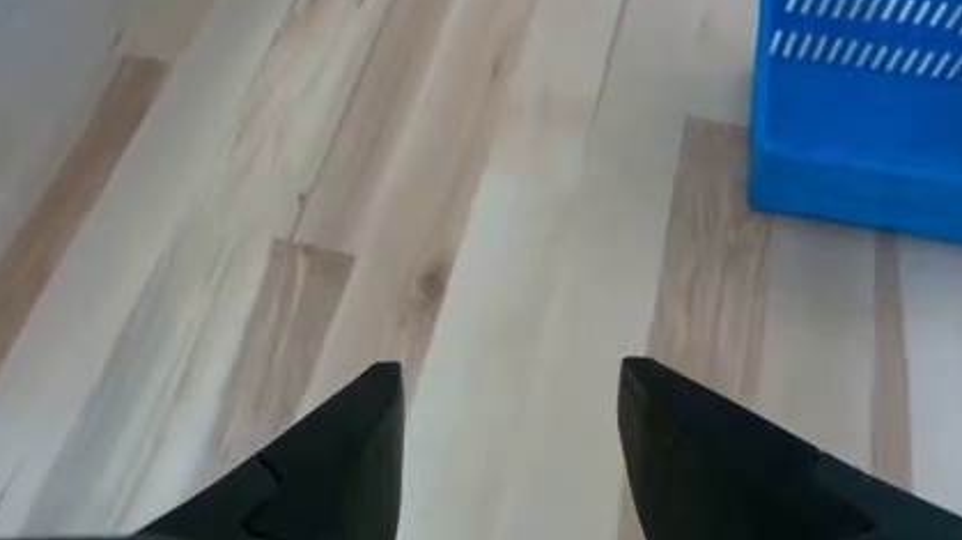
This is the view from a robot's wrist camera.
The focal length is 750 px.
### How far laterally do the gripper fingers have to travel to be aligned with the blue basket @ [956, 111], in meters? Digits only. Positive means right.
+0.243

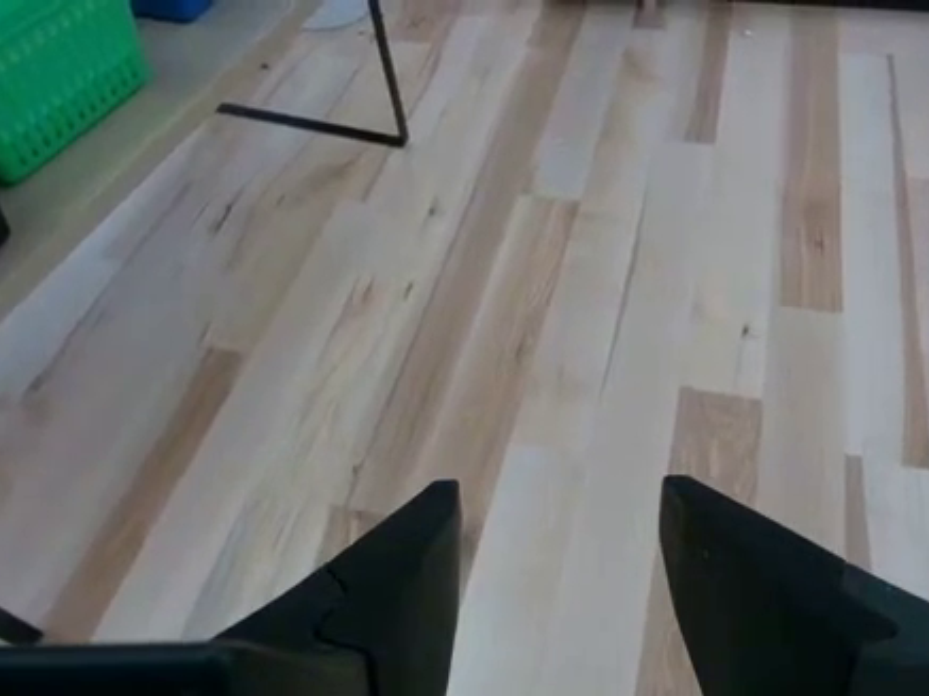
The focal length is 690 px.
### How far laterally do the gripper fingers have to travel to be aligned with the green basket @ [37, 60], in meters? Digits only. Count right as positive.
-0.205

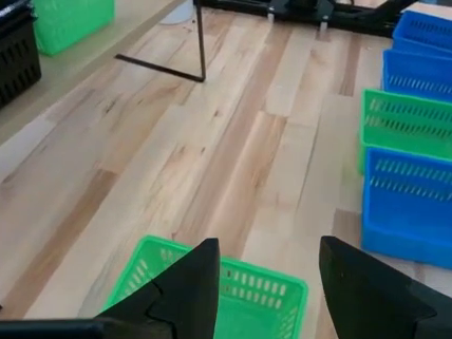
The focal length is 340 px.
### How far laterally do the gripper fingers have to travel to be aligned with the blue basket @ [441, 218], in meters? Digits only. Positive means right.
+0.230

